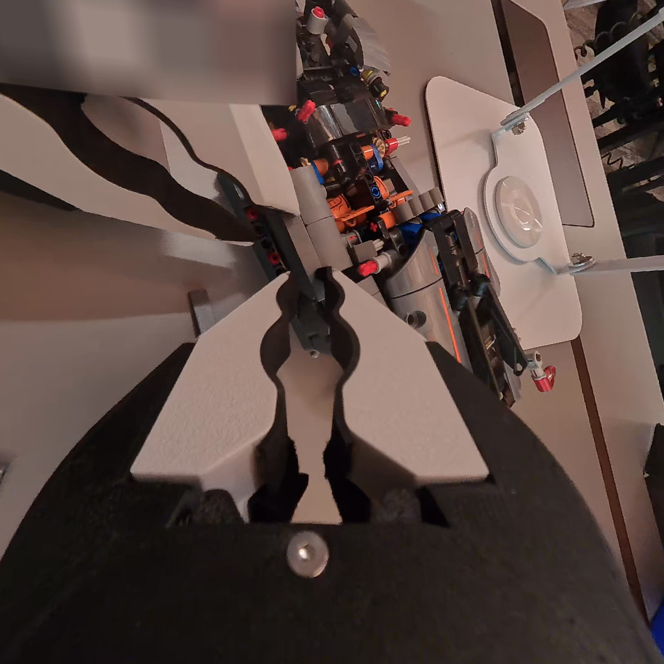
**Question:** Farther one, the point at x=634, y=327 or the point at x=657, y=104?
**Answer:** The point at x=657, y=104

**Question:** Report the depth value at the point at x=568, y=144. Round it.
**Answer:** 40 centimetres

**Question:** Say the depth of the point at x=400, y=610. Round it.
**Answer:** 5 centimetres

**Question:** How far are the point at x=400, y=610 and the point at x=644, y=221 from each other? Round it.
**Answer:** 122 centimetres

